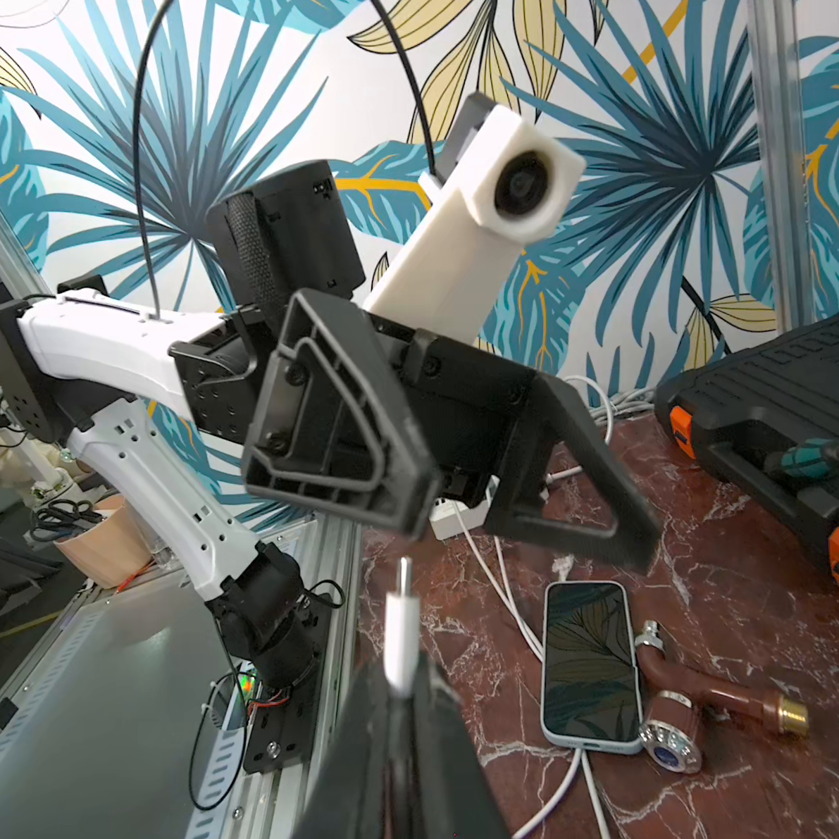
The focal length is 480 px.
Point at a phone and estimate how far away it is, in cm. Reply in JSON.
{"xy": [589, 676], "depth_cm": 39.3}
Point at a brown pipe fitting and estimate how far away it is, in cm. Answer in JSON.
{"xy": [697, 685], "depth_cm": 34.8}
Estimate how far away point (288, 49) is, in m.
0.578
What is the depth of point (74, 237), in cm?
66.4
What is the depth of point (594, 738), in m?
0.353
